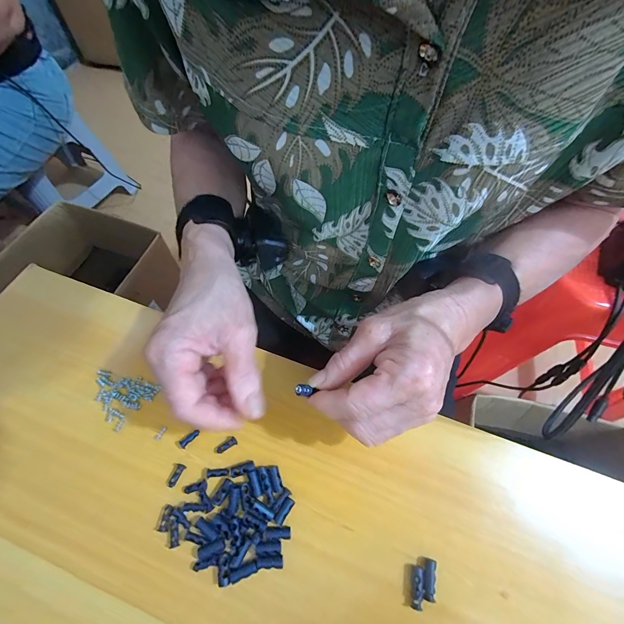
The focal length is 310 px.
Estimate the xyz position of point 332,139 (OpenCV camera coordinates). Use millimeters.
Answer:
(13, -108, 194)

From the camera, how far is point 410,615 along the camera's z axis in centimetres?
20.7

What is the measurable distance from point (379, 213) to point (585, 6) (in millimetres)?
135

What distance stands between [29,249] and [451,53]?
83.8 cm

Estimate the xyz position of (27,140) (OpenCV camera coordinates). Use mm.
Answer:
(-625, -376, 679)

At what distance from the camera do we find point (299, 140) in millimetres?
196

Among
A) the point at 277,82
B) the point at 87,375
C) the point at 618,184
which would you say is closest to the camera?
the point at 277,82

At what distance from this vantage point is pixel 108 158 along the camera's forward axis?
91.5cm

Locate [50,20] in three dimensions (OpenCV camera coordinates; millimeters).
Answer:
(-1124, -1255, 1333)

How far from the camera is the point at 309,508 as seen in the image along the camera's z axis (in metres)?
0.23

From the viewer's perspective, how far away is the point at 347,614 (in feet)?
0.68

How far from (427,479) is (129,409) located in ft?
0.83

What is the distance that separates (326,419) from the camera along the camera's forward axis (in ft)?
0.88

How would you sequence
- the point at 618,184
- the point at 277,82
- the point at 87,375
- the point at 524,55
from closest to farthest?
the point at 524,55
the point at 277,82
the point at 618,184
the point at 87,375

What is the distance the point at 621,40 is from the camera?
0.434 ft

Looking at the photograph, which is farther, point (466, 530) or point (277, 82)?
point (466, 530)

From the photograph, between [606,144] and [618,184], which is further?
[618,184]

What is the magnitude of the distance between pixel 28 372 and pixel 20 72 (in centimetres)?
75.3

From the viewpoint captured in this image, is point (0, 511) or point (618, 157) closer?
point (618, 157)

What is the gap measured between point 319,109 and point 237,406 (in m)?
0.19

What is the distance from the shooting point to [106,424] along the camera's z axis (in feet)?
0.85

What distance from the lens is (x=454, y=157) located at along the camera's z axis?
0.18 meters
